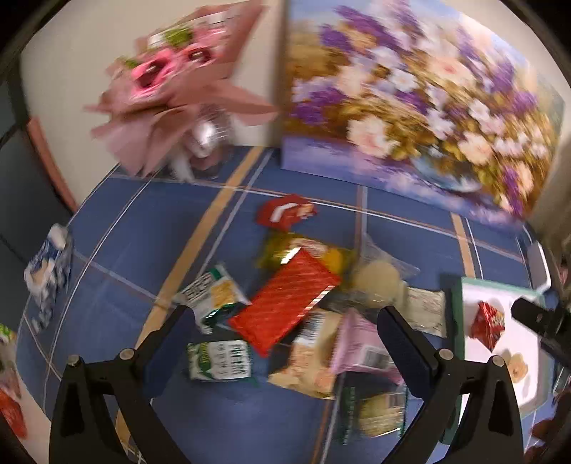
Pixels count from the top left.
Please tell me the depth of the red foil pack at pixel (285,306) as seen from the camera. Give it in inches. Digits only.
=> 9
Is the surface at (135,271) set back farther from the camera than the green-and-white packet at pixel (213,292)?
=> yep
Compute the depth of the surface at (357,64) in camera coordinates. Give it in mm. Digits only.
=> 238
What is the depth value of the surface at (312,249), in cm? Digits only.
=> 25
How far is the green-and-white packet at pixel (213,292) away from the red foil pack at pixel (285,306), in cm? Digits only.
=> 8
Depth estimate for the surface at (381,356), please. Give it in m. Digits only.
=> 0.17
